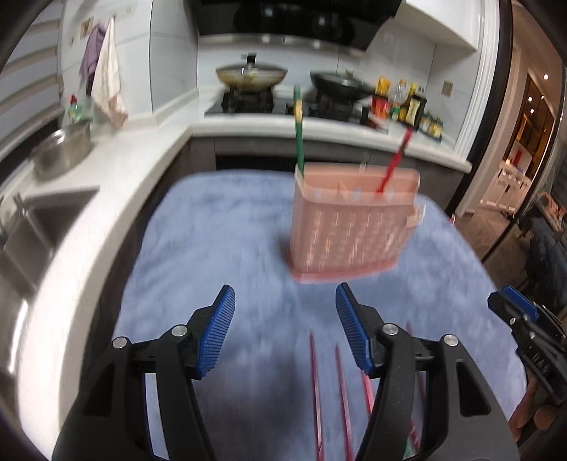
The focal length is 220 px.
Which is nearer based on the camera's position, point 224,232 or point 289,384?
point 289,384

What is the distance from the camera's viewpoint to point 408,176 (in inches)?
11.02

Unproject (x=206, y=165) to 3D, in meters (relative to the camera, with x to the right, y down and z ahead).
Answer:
(-0.294, -0.244, 0.764)

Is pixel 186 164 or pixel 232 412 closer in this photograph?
pixel 232 412

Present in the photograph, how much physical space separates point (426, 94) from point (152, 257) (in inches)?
66.73

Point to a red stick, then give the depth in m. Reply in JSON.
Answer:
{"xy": [395, 159], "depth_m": 0.257}

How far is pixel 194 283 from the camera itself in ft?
0.935

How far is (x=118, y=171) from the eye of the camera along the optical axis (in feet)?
1.299

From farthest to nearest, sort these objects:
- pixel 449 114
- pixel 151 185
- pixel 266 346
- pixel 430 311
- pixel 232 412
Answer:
pixel 449 114 > pixel 151 185 > pixel 430 311 > pixel 266 346 > pixel 232 412

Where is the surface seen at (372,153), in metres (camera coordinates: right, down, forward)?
(0.349, -0.305, 0.775)

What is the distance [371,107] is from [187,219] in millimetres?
1204

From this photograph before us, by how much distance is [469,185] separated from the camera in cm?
91.6

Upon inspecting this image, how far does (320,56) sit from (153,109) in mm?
933

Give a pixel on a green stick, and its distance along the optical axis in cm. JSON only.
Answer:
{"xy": [298, 131], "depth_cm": 23.1}

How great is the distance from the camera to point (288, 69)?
98.0cm

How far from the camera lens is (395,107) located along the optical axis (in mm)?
1002

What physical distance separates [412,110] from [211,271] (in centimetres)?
123.2

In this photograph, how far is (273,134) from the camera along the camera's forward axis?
2.274ft

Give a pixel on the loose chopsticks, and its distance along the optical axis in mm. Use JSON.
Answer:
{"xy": [315, 394], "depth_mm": 191}

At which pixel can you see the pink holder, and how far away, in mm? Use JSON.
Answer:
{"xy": [351, 227], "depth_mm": 244}

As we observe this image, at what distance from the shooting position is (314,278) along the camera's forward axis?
309 millimetres

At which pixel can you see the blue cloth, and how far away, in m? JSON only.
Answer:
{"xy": [213, 248], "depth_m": 0.335}
